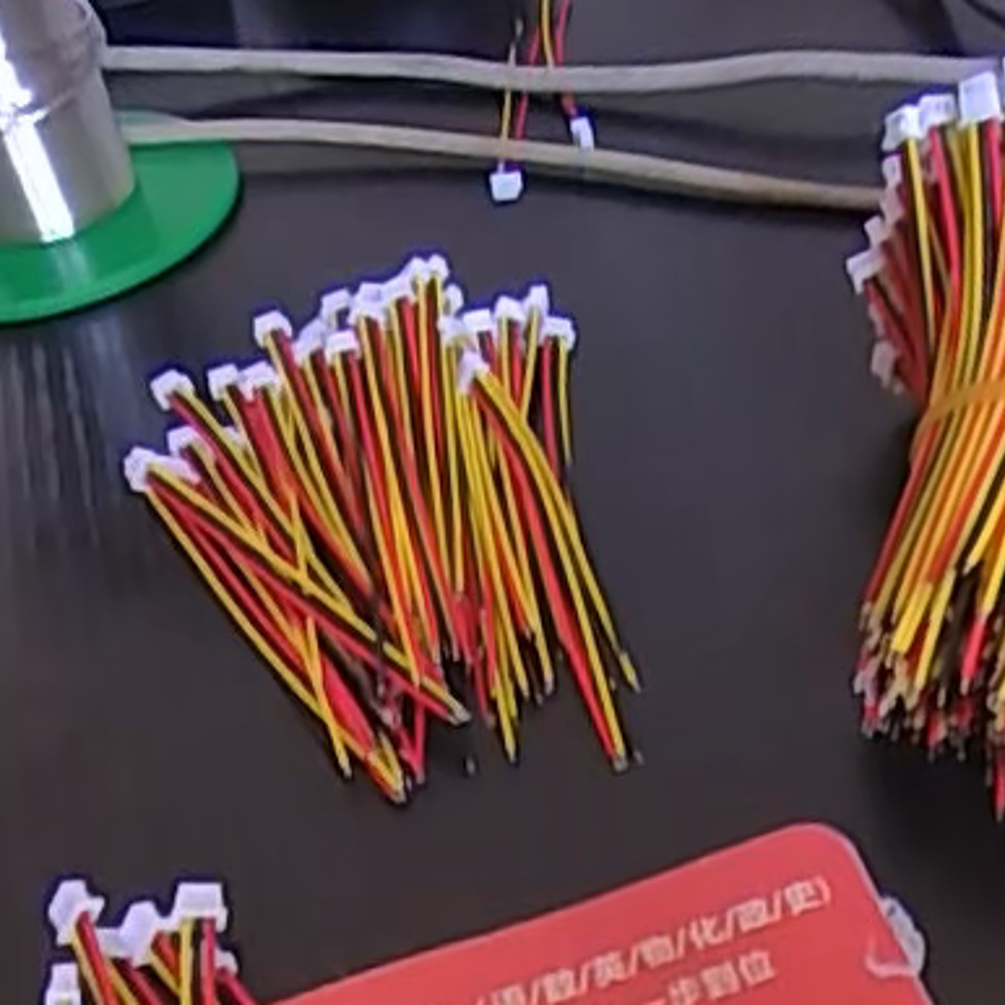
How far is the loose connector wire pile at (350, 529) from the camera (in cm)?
21.0
